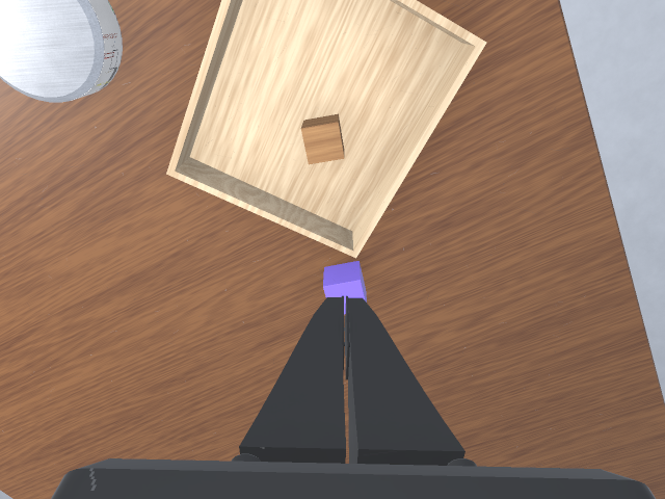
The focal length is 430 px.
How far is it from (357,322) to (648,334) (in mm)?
1521

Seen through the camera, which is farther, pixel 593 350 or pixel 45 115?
pixel 593 350

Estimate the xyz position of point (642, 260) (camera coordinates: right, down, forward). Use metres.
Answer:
(0.842, 0.030, 1.169)

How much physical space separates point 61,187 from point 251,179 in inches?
6.29

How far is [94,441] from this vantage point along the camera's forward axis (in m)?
0.513

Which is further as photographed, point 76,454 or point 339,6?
point 76,454

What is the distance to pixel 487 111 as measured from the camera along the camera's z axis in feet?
1.055

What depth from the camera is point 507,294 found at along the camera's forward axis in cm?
40.1

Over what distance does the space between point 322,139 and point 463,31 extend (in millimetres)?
111

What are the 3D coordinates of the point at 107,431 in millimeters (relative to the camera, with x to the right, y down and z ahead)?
(-263, 213, 504)

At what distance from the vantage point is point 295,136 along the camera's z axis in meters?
0.330

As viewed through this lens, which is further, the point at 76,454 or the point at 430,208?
the point at 76,454

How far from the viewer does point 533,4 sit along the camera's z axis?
0.944 feet

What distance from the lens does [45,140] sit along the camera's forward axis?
338mm

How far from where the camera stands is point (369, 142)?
33.1 centimetres

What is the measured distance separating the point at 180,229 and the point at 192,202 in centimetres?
2.9

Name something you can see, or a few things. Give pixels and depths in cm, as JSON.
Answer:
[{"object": "tray", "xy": [315, 77], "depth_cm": 30.9}, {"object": "cube", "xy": [322, 139], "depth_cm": 30.4}, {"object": "block", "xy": [344, 281], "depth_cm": 36.1}, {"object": "can", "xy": [58, 47], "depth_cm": 27.3}]

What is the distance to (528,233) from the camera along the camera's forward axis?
0.370 meters
